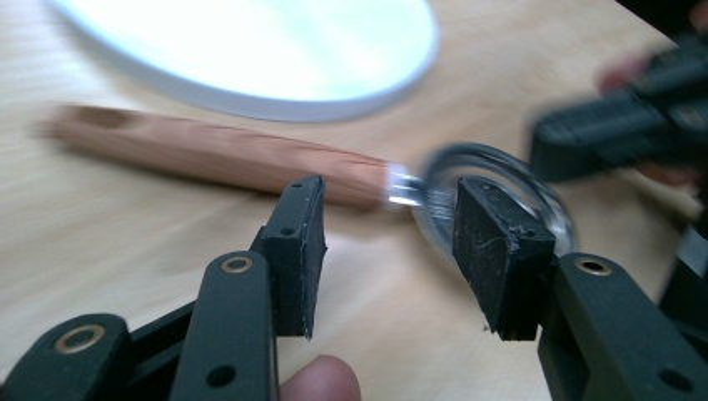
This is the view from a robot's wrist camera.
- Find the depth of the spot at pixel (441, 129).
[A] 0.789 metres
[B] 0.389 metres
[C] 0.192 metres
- [C] 0.192 metres
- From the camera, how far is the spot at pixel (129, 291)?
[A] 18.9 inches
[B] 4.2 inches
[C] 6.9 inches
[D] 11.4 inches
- [B] 4.2 inches
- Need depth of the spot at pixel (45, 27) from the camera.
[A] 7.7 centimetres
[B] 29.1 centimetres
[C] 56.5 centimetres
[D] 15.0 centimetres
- [D] 15.0 centimetres
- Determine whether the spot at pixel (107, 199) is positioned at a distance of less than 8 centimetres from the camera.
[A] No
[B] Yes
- [A] No
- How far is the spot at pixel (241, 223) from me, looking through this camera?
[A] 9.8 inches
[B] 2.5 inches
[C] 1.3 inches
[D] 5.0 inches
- [D] 5.0 inches
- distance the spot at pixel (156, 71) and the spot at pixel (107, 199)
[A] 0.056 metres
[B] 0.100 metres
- [A] 0.056 metres
